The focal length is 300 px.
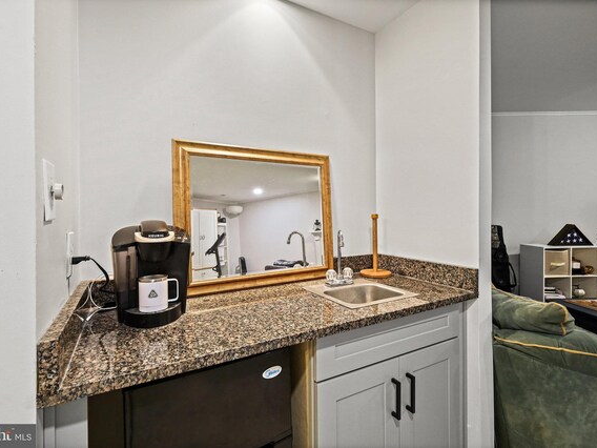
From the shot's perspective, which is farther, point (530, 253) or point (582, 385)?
point (530, 253)

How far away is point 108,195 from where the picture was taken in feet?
4.15

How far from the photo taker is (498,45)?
8.08 feet

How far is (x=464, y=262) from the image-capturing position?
1.52 m

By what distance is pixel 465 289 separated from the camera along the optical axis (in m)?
1.49

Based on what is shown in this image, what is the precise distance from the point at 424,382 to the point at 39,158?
1.56 metres

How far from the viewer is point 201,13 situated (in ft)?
4.83

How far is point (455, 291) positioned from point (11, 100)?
1726mm

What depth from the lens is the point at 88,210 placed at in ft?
4.03

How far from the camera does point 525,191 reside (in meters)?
3.96

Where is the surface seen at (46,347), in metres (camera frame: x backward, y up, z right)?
(-0.64, -0.26, -0.54)

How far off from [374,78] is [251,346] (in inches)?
75.9

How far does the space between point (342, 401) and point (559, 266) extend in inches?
149

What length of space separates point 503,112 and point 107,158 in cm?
463

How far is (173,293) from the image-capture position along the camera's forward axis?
1117 mm

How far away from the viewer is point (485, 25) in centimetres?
144

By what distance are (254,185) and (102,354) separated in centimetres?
101

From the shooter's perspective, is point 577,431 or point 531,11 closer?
point 577,431

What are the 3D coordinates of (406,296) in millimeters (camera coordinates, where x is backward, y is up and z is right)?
(-1408, -339, 508)

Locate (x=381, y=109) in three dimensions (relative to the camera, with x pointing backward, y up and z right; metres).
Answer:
(-2.02, 0.77, 0.56)

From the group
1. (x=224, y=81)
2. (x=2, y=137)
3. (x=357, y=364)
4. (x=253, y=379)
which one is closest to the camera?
(x=2, y=137)

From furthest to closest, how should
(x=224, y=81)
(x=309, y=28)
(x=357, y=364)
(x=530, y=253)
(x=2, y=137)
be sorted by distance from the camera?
1. (x=530, y=253)
2. (x=309, y=28)
3. (x=224, y=81)
4. (x=357, y=364)
5. (x=2, y=137)

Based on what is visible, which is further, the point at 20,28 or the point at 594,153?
the point at 594,153
